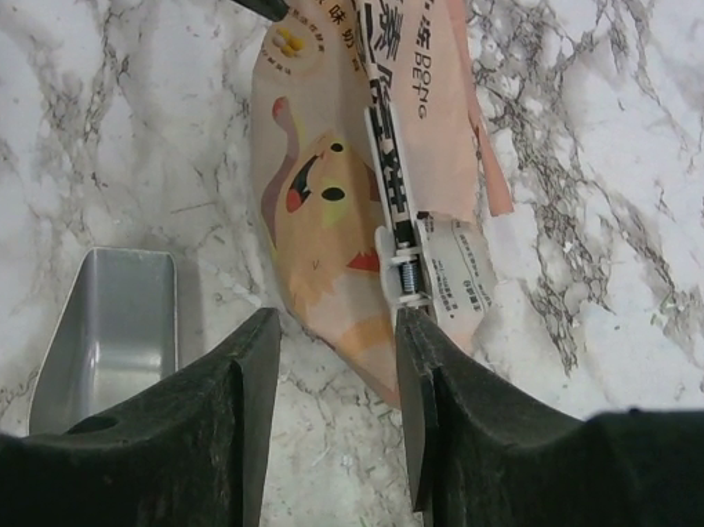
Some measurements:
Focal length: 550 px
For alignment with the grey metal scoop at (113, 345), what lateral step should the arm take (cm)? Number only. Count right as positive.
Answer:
-15.1
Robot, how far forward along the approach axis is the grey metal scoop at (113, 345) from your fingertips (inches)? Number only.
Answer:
3.7
